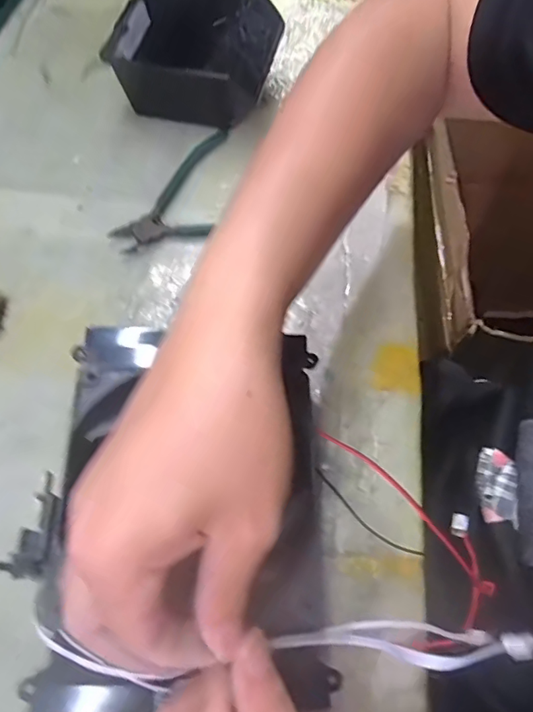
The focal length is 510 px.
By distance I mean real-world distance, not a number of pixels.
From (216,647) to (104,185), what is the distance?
1.216 feet

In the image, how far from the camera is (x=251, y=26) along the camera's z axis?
1.449 feet

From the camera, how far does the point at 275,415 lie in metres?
0.173

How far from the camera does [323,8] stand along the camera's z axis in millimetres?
540

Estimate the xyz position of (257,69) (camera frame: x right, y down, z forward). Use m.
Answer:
(-0.008, -0.240, 0.422)

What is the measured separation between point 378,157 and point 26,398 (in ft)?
0.899

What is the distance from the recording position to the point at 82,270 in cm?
38.8

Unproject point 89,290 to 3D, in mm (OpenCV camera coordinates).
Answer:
(-134, -49, 380)

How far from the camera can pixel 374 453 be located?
1.093ft

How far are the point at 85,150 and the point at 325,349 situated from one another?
28.3 centimetres

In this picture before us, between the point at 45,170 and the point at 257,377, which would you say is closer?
the point at 257,377

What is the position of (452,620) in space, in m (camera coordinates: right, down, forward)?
(0.131, 0.185, 0.361)

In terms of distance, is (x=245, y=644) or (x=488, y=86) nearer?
(x=245, y=644)

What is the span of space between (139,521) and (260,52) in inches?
16.33

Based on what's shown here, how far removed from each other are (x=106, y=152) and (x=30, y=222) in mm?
96

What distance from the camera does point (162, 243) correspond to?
0.396 metres

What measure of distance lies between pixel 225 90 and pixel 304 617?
38.6 cm

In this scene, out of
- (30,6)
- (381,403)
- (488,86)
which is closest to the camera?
(488,86)

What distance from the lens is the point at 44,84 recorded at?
0.485 metres

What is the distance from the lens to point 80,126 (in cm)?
46.3

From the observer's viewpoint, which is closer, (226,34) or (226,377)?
(226,377)

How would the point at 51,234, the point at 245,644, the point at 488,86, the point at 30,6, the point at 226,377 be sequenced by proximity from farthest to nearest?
the point at 30,6, the point at 51,234, the point at 488,86, the point at 245,644, the point at 226,377

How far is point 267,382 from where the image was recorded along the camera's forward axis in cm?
17.2
